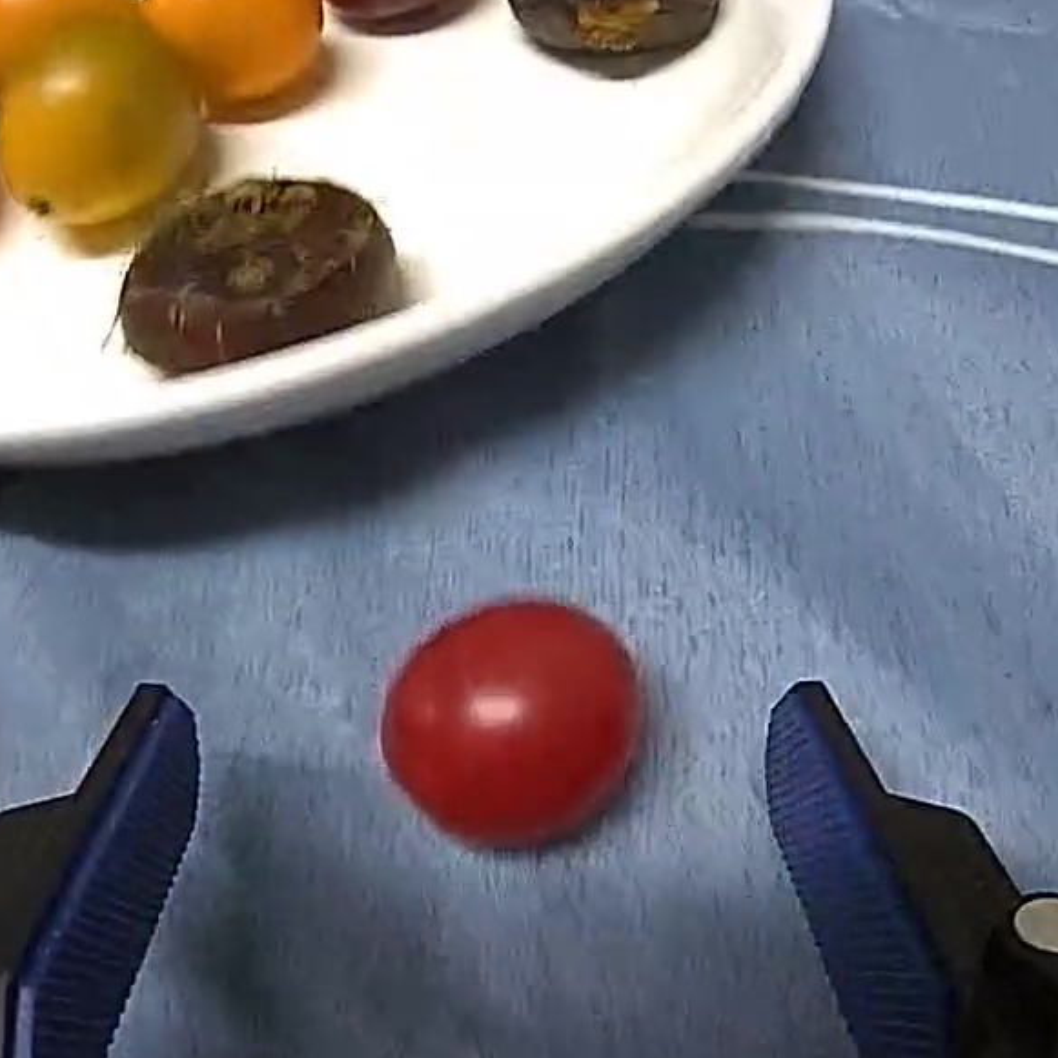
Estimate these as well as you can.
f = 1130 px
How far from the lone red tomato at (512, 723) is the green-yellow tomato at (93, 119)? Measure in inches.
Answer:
4.9
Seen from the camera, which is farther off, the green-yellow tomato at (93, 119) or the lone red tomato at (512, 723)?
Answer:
green-yellow tomato
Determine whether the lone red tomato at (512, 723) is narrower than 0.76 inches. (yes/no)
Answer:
No.
